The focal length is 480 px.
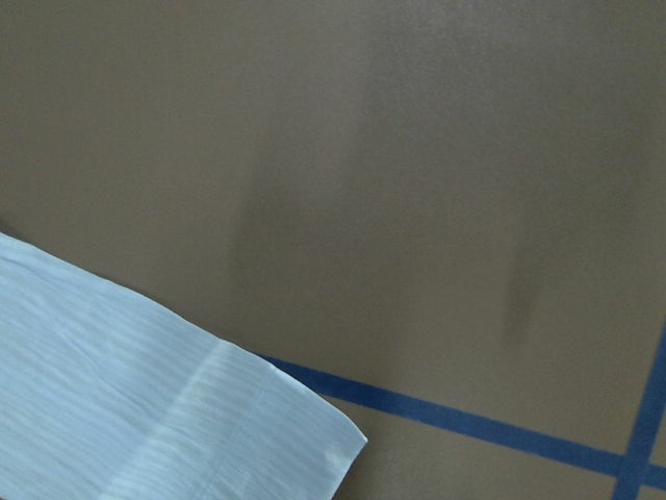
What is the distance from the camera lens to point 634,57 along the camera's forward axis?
197 millimetres

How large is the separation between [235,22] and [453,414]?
0.645ft

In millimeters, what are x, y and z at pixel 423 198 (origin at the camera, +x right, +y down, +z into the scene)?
(38, -22, 207)

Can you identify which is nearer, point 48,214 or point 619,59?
point 619,59

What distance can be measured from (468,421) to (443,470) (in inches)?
0.97

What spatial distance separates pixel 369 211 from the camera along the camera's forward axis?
210 millimetres

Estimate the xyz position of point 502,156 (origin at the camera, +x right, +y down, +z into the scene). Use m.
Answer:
(0.071, -0.039, 0.203)

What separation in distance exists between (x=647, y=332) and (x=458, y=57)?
0.459 ft

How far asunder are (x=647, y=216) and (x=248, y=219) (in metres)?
0.169

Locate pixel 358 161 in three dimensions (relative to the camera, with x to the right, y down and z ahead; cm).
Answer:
(1.1, -3.8, 20.9)

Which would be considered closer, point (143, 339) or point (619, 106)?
point (619, 106)

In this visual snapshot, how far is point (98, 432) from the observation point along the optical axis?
22.2 centimetres

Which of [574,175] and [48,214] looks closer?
[574,175]

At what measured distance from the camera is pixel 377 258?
8.27 inches

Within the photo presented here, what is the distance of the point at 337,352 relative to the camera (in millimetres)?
214

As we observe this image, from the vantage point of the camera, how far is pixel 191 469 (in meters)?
0.218

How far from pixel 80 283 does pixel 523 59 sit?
0.219 m

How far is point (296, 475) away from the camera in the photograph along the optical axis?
213 mm

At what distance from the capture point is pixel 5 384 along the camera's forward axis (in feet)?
0.743

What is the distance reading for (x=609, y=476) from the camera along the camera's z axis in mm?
204

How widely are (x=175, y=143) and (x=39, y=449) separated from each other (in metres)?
0.158
